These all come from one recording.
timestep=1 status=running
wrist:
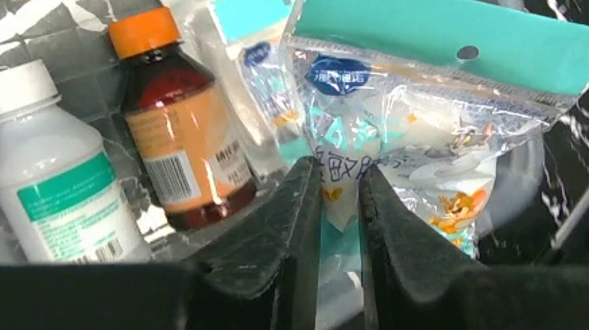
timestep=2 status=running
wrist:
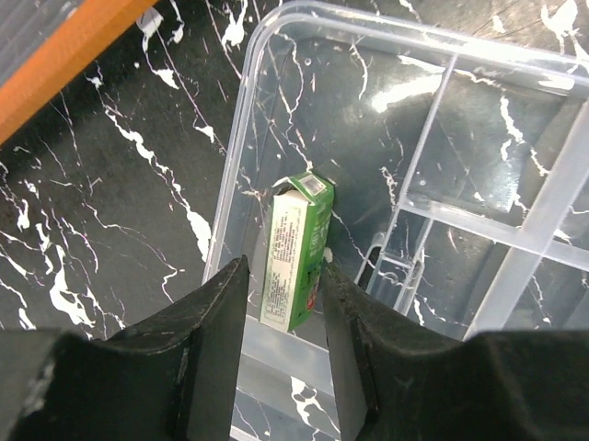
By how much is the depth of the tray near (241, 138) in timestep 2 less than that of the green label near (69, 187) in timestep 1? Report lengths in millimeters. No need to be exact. 36 mm
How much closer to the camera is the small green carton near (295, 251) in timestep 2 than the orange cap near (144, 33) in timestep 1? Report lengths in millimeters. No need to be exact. 86 mm
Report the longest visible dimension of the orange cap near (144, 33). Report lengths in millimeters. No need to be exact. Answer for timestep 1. About 27 mm
